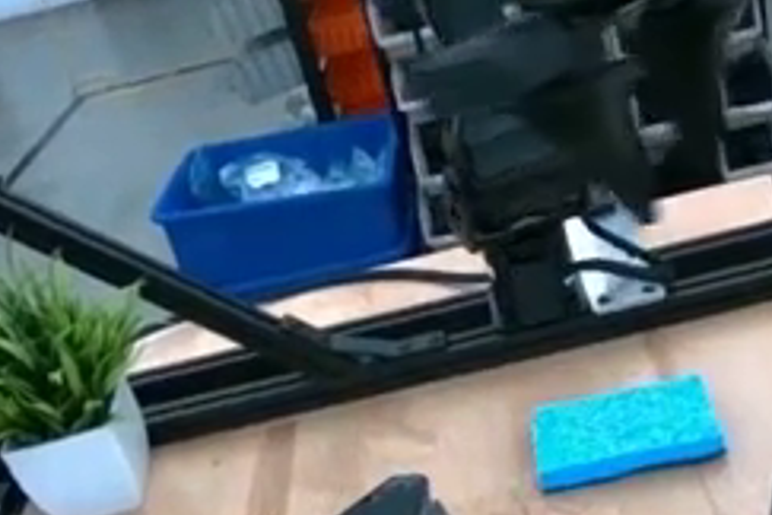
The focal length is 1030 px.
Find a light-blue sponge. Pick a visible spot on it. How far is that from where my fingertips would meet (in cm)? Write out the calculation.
Where the fingertips would meet: at (590, 508), depth ≈ 10.9 cm
Light-blue sponge: at (608, 437), depth ≈ 57.3 cm
Forward = object depth - fingertip depth = 57.3 - 10.9 = 46.4 cm
Right of the fingertips ≈ 5.5 cm
Down from the fingertips ≈ 3.9 cm
Total distance = √(forward² + right² + down²) = √(46.4² + 5.5² + 3.9²) = 46.9 cm
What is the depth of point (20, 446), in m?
0.594
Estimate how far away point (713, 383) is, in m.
0.621
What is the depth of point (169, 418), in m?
0.691
